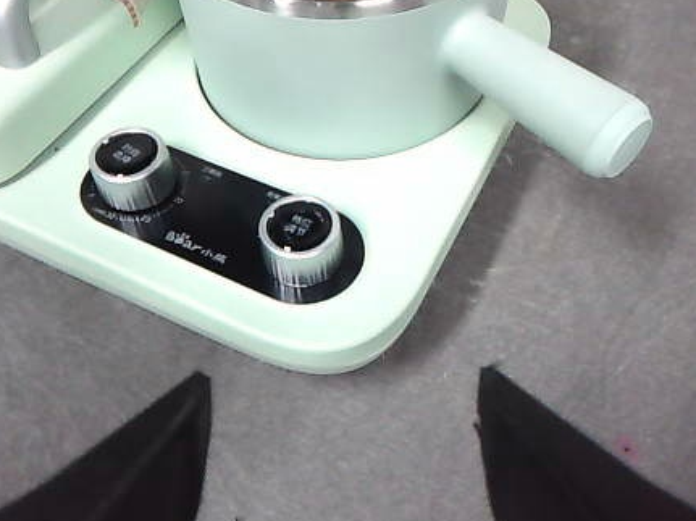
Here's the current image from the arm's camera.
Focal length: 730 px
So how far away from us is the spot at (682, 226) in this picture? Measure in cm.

It's roughly 37.5 cm from the lens.

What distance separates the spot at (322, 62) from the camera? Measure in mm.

Depth: 283 mm.

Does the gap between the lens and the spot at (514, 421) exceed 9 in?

nope

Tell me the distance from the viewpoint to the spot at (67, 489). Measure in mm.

Somewhere near 85 mm.

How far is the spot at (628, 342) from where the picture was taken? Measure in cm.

Depth: 33.8 cm.

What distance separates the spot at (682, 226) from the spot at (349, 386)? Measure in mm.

Somewhere around 191 mm.

